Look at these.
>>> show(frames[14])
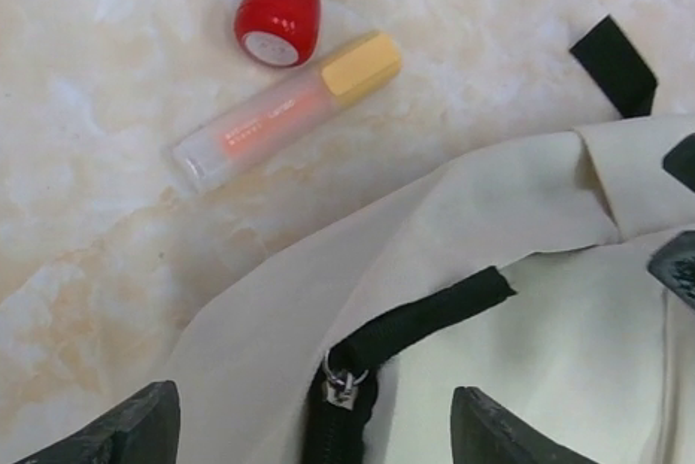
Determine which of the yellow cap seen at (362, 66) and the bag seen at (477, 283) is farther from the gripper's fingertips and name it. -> the yellow cap
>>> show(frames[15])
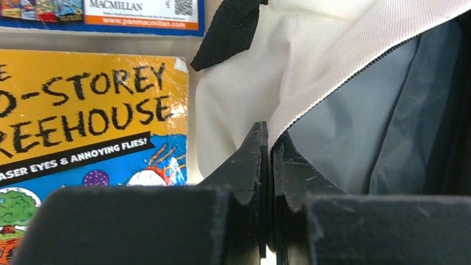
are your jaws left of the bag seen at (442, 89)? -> yes
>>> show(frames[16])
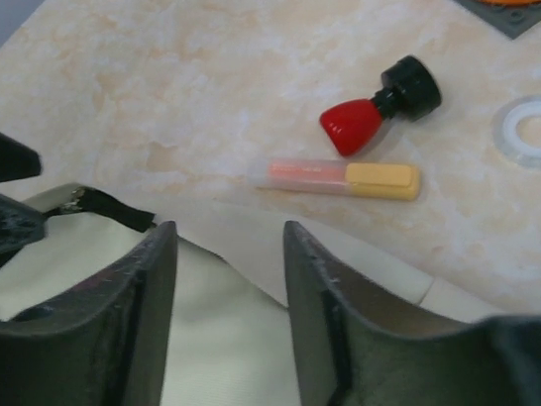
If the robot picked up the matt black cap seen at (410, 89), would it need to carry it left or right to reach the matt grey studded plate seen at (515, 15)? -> right
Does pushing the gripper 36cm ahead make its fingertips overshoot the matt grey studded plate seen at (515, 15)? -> yes
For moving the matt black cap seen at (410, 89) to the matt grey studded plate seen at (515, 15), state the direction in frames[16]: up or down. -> up
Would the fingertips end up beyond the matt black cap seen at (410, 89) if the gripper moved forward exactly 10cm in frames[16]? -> no
